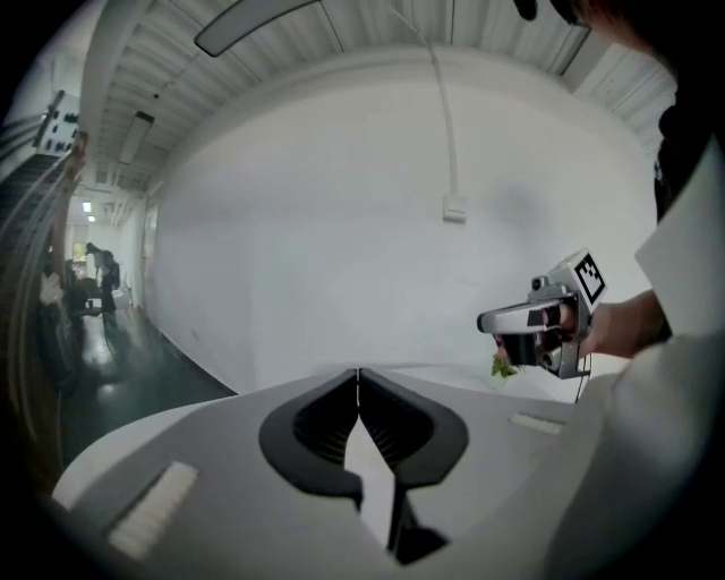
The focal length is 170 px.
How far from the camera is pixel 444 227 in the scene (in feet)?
1.967

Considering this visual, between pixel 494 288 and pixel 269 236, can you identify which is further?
pixel 269 236

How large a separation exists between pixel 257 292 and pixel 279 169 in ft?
2.287

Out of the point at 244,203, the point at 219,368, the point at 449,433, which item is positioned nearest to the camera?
the point at 449,433

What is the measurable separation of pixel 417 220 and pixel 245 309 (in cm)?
103.3

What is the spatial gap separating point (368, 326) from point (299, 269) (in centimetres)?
41.6

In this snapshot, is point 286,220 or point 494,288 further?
point 286,220

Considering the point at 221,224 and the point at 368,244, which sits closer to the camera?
the point at 368,244

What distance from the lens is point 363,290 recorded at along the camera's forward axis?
0.700 metres

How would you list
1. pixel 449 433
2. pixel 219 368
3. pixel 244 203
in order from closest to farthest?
pixel 449 433 → pixel 244 203 → pixel 219 368

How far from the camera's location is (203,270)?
102.3cm

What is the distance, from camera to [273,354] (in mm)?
865

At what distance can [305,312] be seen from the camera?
784mm

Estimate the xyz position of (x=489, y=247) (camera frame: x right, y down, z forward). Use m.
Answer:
(0.497, -0.154, 0.558)

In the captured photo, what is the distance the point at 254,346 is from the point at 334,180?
1013 millimetres

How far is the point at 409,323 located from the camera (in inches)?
25.90

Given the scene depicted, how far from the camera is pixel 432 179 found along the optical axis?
595mm

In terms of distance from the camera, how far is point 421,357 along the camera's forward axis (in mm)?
649

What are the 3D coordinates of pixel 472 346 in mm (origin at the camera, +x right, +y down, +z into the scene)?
(448, 235, 593)

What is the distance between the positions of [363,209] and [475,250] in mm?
478

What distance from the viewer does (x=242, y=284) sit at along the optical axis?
35.24 inches

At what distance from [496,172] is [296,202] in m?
0.916

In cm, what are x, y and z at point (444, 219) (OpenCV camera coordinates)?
(32.4, -26.5, 59.6)
